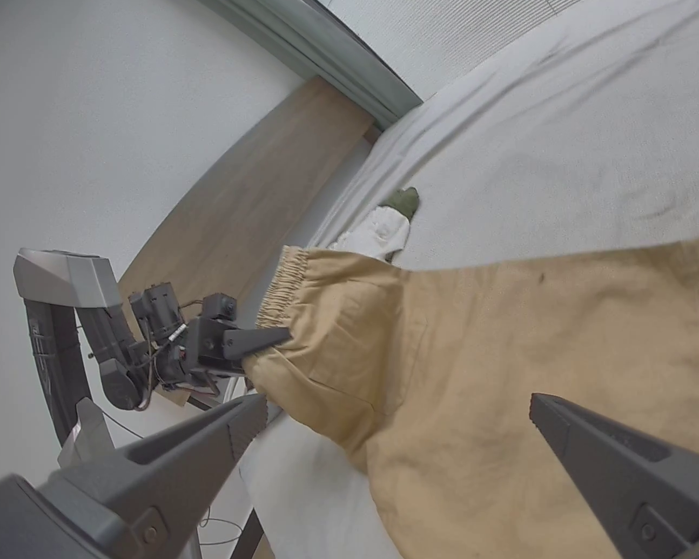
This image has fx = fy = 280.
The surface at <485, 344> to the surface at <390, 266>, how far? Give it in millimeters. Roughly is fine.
My estimate is 159 mm.

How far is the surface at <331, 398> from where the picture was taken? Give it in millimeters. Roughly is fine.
The surface at <331, 398> sits about 256 mm away.

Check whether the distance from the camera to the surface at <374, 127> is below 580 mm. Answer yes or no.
no

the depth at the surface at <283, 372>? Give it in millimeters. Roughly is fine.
Looks like 250 mm.

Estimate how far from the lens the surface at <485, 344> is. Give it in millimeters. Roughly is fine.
208 mm or so.

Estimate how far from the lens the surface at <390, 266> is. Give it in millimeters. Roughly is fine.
337 mm from the camera.

